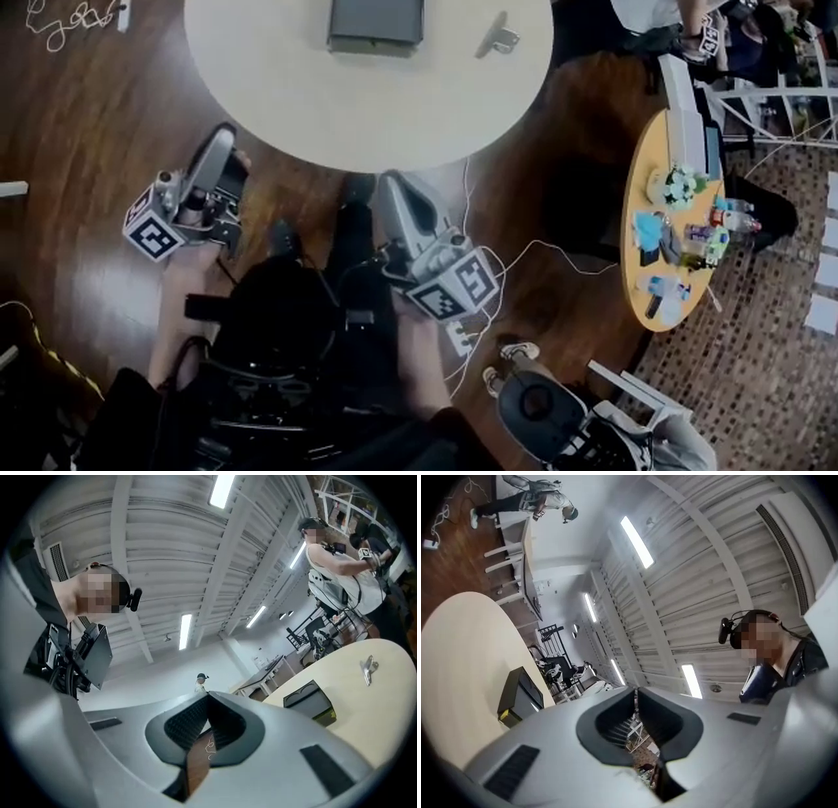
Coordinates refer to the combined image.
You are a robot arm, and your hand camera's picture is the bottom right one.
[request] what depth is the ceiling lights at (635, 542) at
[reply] The camera is 1184 millimeters from the ceiling lights at (635, 542).
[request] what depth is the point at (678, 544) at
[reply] The camera is 1182 millimeters from the point at (678, 544).
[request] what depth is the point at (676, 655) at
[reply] The camera is 2242 millimeters from the point at (676, 655).
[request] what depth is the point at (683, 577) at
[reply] The camera is 1434 millimeters from the point at (683, 577).
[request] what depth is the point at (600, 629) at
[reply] The camera is 4678 millimeters from the point at (600, 629).
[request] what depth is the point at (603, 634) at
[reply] The camera is 4716 millimeters from the point at (603, 634).
